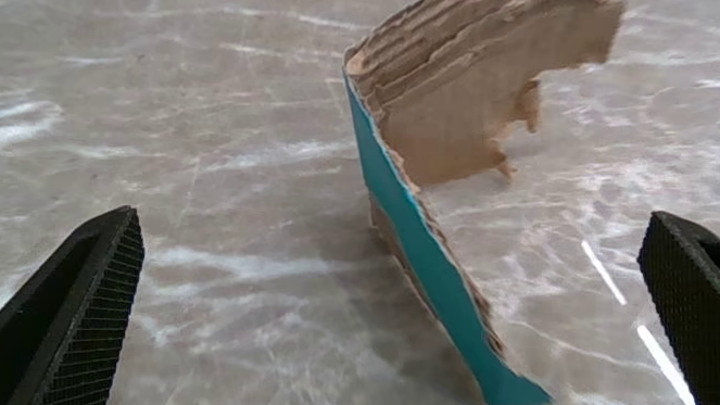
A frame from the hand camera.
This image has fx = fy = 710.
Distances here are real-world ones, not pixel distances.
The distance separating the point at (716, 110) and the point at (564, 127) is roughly 4.9 cm.
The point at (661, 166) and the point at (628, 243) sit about 3.3 cm from each other.
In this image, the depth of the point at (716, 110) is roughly 22.2 cm.
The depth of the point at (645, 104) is 22.2 cm.
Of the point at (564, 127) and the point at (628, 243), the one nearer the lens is the point at (628, 243).
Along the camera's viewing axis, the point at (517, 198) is 19.4 cm out.
